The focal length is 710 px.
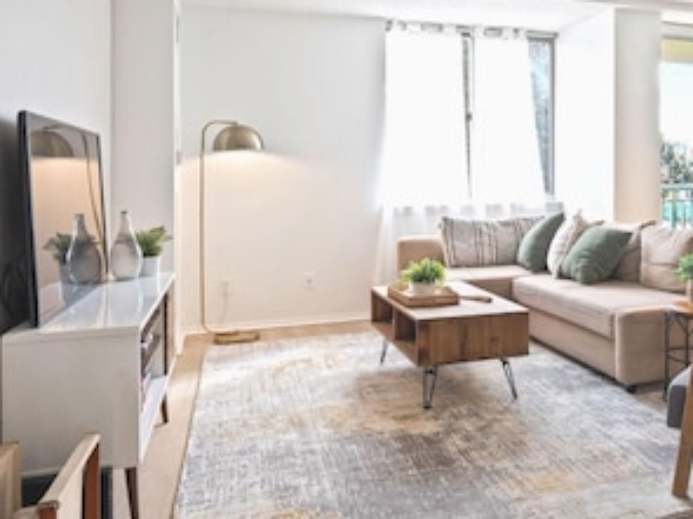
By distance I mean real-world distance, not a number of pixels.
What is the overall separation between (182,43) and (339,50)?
1157 millimetres

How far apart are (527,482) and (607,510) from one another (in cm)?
35

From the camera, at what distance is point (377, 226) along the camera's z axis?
19.6 ft

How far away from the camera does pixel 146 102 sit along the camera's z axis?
4.88 metres

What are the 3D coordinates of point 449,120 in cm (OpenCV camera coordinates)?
(88, -118, 594)

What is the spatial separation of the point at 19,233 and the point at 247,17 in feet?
10.8

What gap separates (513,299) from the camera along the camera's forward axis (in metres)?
4.92

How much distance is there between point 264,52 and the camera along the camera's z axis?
224 inches

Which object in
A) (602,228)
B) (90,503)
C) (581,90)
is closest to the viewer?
(90,503)

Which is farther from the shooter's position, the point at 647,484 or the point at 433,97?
the point at 433,97

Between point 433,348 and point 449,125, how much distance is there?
290 centimetres

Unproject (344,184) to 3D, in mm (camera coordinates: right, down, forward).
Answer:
(7, -620, 5906)

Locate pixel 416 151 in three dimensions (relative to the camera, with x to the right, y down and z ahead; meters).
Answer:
(0.60, -0.90, 5.92)

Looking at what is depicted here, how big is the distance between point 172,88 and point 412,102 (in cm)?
191

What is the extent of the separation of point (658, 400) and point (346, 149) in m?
3.29

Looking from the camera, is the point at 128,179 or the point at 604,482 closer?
the point at 604,482

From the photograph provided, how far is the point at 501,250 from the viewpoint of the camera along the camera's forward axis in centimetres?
551

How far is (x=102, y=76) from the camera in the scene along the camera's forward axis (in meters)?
4.47

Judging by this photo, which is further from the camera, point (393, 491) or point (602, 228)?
point (602, 228)

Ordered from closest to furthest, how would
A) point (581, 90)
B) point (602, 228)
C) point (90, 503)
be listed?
point (90, 503), point (602, 228), point (581, 90)

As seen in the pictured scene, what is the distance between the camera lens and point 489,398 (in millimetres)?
3701

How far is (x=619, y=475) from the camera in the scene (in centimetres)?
268

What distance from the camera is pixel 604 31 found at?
17.3 feet
